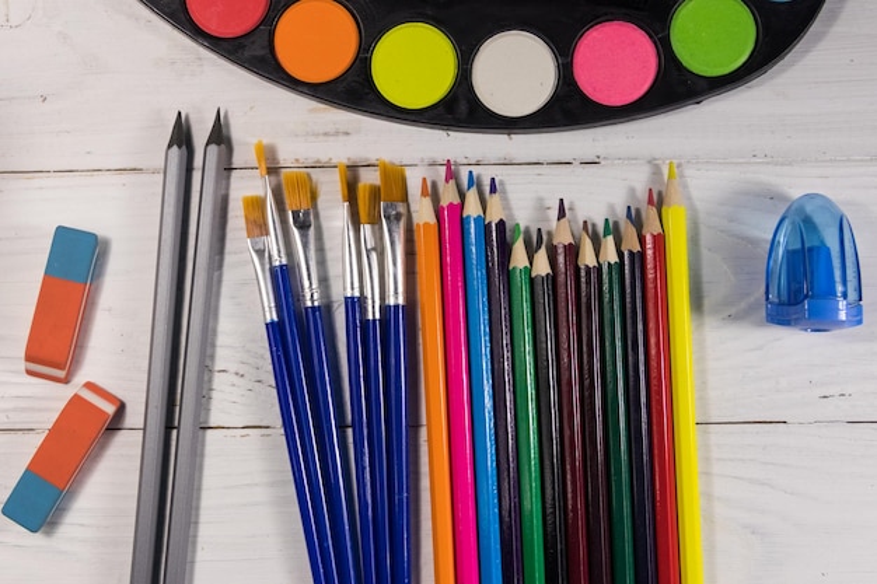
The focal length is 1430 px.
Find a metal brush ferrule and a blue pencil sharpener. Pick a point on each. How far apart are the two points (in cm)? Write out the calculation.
Metal brush ferrule: pixel (394, 251), depth ≈ 47.8 cm
Blue pencil sharpener: pixel (813, 268), depth ≈ 46.1 cm
Gap in the image plane ≈ 13.6 cm
Depth gap = 47.8 - 46.1 = 1.7 cm
Total distance = √(gap in the image plane² + depth gap²) = √(13.6² + 1.7²) = 13.7 cm
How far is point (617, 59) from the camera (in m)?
0.483
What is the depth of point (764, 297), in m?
0.488
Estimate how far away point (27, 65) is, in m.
0.499
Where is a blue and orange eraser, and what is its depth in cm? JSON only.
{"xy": [60, 304], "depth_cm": 48.5}
